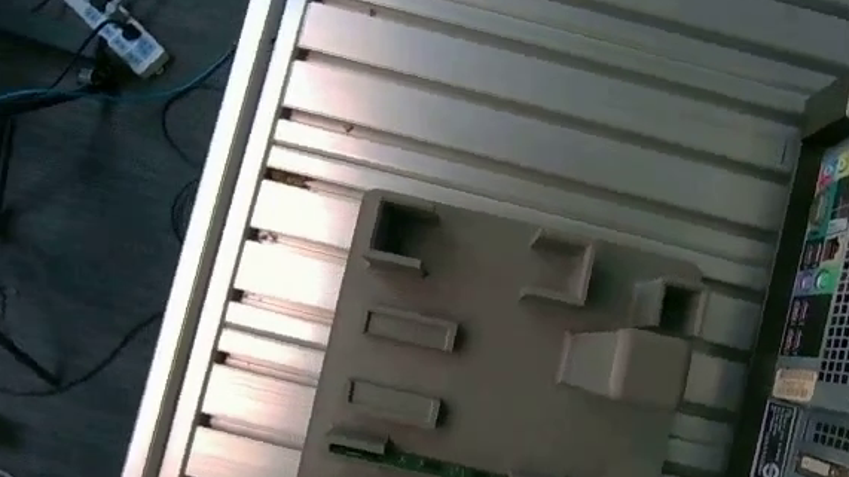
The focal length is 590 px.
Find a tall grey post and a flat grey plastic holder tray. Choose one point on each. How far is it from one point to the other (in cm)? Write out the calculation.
Tall grey post: pixel (620, 361), depth ≈ 22.6 cm
Flat grey plastic holder tray: pixel (481, 345), depth ≈ 36.0 cm
Offset in the image plane ≈ 4.9 cm
Depth offset = 36.0 - 22.6 = 13.4 cm
Total distance = sqrt(offset in the image plane^2 + depth offset^2) = sqrt(4.9^2 + 13.4^2) = 14.3 cm
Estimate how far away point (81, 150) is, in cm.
119.2
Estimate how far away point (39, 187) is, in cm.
118.6
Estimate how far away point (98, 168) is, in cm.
119.3
